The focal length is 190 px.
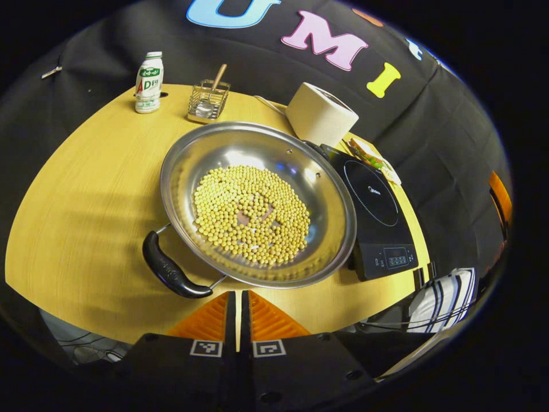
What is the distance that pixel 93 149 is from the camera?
0.197 m

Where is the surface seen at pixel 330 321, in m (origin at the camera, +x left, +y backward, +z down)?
(-0.102, -0.229, 0.205)

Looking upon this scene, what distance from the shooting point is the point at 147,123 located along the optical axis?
294mm

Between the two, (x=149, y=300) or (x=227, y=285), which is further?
(x=227, y=285)

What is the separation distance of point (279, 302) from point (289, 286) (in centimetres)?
7.8

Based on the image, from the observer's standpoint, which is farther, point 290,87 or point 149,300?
point 290,87

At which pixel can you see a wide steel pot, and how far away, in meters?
(192, 166), 0.243 meters

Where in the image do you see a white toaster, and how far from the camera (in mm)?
(318, 117), 408 mm

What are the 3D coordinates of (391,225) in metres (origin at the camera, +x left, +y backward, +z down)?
(-0.278, -0.364, 0.047)

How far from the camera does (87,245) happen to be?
132 millimetres

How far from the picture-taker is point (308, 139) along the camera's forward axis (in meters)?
0.465

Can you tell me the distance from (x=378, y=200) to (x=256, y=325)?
16.39 inches

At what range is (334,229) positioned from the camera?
28.1 centimetres

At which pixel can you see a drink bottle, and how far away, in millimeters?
[148,82], 246 millimeters

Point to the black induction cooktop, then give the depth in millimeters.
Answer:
[375,211], 360 millimeters

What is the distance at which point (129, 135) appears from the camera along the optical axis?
25.4 centimetres

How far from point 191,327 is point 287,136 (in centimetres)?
34.5

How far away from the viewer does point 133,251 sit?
166mm

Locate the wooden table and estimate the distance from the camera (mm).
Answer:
(90,189), 167 mm

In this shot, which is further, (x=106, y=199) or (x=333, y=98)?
(x=333, y=98)

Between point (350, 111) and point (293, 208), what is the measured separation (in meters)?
0.342

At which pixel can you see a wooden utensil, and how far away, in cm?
(205, 105), 33.2 cm

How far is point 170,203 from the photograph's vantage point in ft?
0.521
